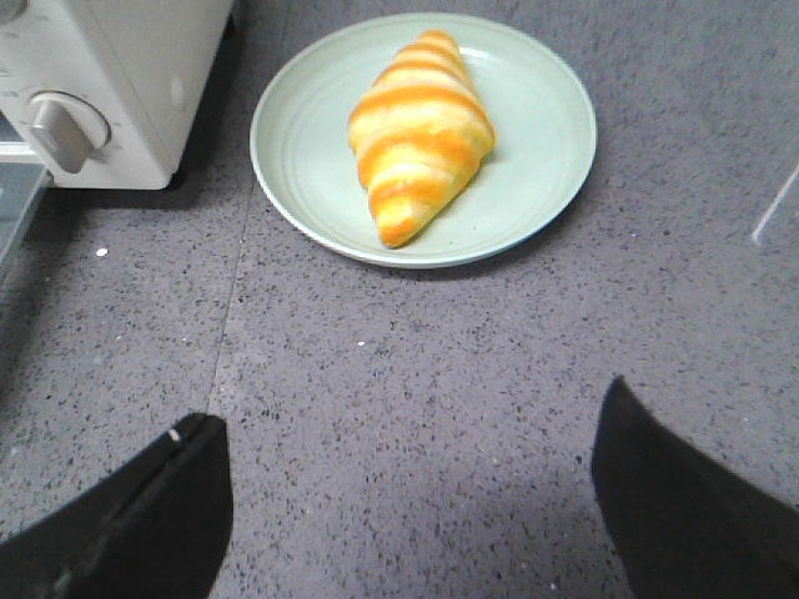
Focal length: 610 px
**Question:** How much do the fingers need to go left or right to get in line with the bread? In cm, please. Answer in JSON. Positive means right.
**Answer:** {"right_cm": 0.8}

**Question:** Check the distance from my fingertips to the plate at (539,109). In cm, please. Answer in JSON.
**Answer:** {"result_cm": 30.7}

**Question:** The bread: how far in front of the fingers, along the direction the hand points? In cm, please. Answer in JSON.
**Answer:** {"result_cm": 23.6}

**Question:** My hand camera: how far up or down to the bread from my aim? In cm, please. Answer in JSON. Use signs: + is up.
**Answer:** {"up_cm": 3.6}

